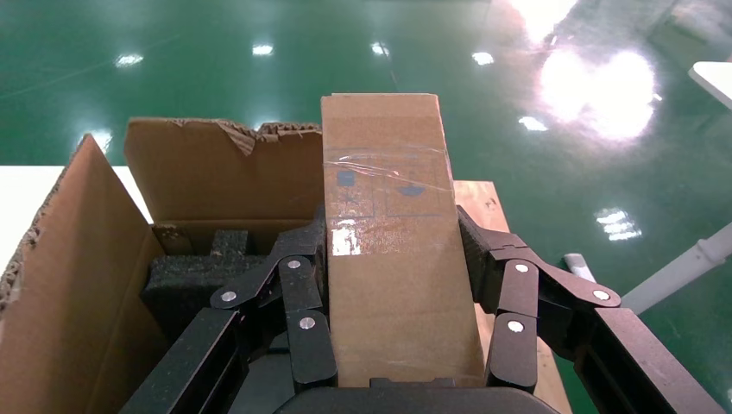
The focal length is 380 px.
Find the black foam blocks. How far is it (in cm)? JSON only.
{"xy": [186, 279], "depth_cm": 41.6}
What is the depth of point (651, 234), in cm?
160.6
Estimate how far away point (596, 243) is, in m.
1.525
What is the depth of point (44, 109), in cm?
149.1
